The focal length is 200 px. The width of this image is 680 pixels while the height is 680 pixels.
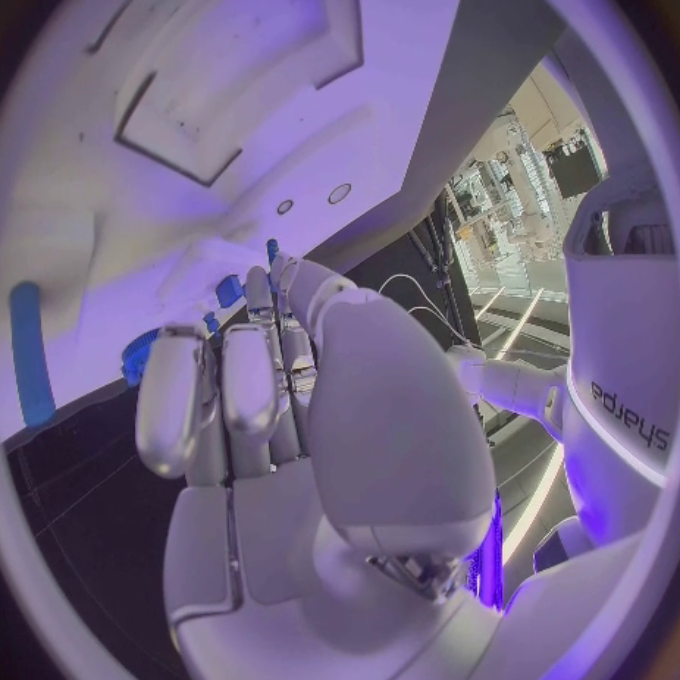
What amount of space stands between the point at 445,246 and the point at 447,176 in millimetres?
372

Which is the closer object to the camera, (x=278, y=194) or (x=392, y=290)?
(x=278, y=194)

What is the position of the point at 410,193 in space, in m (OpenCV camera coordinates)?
(0.109, -0.180, 0.261)

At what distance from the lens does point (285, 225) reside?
5.87 inches

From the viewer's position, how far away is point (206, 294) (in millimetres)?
159

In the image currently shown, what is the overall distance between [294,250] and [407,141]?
146 mm

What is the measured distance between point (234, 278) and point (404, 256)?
0.61 metres

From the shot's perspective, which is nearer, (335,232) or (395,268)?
(335,232)

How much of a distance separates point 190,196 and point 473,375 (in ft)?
1.75

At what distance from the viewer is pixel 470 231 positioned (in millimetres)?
2223

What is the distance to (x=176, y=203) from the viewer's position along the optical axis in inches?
2.60

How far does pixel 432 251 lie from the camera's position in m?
0.66

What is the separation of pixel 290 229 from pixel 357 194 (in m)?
0.07

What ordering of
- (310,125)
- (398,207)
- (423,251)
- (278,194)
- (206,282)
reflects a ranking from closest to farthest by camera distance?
(310,125)
(278,194)
(206,282)
(398,207)
(423,251)

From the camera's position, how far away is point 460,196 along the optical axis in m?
2.32

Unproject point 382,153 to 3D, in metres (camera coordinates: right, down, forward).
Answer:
(0.035, -0.119, 0.129)

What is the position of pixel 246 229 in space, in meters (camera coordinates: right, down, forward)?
(-0.066, -0.062, 0.121)

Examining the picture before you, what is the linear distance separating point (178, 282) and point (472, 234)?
311.0 cm

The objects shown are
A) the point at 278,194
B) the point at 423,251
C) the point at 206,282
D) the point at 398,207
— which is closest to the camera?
the point at 278,194

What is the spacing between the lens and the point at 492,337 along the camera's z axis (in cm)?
336.0

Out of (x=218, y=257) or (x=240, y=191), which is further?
(x=218, y=257)

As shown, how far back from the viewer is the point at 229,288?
0.515 feet

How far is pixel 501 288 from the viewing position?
3303mm
